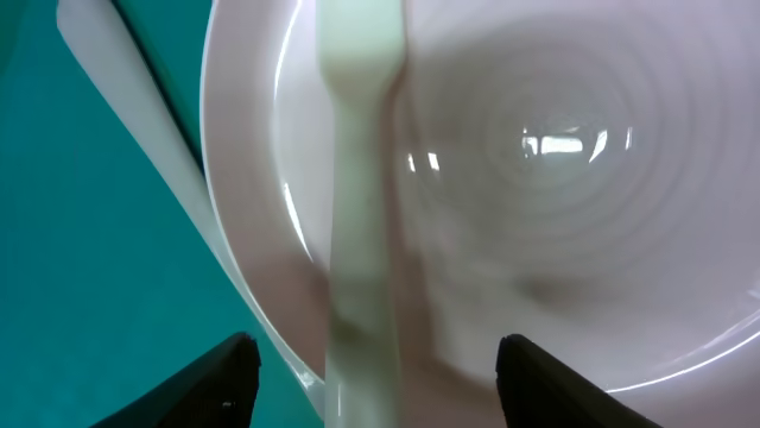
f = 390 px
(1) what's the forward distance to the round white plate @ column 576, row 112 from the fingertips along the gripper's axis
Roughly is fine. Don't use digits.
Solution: Thirty-three millimetres
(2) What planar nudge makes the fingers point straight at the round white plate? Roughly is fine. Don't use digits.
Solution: Right by fifty-three millimetres; up by fifty-three millimetres
